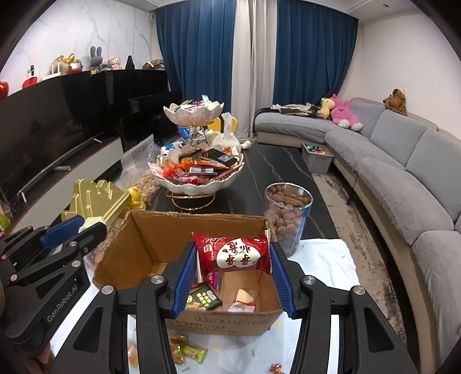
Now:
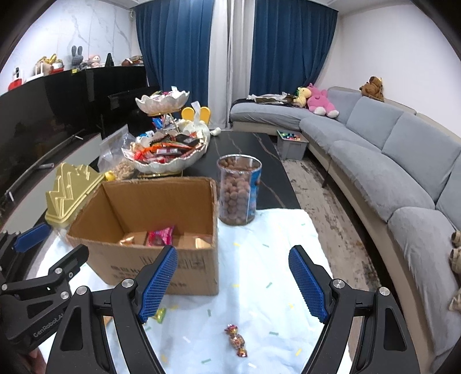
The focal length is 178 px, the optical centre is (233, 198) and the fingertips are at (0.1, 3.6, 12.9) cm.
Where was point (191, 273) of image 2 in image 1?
[250, 326]
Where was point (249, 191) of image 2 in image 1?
[299, 226]
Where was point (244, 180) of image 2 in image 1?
[292, 214]
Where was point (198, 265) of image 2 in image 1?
[260, 322]
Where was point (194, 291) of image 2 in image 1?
[241, 334]
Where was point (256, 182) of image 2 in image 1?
[306, 217]
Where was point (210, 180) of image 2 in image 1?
[265, 220]
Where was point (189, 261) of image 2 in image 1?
[253, 320]
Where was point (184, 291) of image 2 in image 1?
[230, 334]
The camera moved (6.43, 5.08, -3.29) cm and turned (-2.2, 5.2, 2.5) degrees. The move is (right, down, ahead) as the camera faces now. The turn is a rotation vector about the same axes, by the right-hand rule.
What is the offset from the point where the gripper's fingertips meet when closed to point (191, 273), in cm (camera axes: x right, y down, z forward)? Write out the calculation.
Same point in image 1: (250, 326)
Lens distortion: too large to triangulate
Depth by eye ≈ 21.5 cm
Right of the camera ≈ -5.5 cm
Down from the camera ≈ 10.0 cm
From the fingertips = (right, down, depth) − fingertips = (-5.5, 10.0, 21.5) − (0.1, 3.6, 12.9) = (-5.6, 6.4, 8.6) cm
Would closing now pinch that exact spot? no
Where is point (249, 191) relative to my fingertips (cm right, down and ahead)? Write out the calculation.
Same point in image 1: (299, 226)
Lens distortion: too large to triangulate
Depth by eye ≈ 37.0 cm
Right of the camera ≈ 3.5 cm
Down from the camera ≈ -1.5 cm
From the fingertips = (right, down, depth) − fingertips = (3.5, -1.5, 37.0) − (0.1, 3.6, 12.9) = (3.4, -5.1, 24.1) cm
Would closing now pinch that exact spot? no
